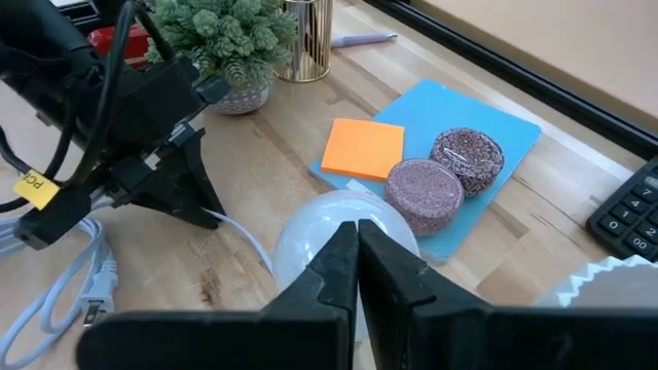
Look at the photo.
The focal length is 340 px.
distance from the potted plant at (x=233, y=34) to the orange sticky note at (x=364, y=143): 6in
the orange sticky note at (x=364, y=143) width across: 3in
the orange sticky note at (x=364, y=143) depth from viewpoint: 14in
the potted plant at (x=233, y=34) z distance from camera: 11in
